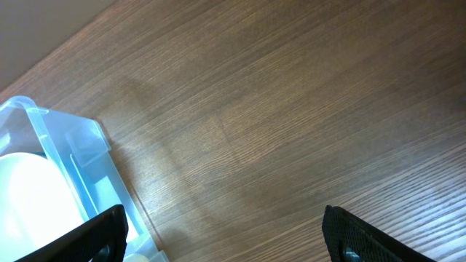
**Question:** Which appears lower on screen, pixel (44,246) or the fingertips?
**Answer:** Pixel (44,246)

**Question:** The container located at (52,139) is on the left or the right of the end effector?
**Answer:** Left

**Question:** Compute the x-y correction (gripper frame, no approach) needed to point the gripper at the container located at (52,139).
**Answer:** 239 millimeters left, 69 millimeters down

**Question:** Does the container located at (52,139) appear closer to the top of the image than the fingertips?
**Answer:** Yes

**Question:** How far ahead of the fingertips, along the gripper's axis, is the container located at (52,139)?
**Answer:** 206 millimeters

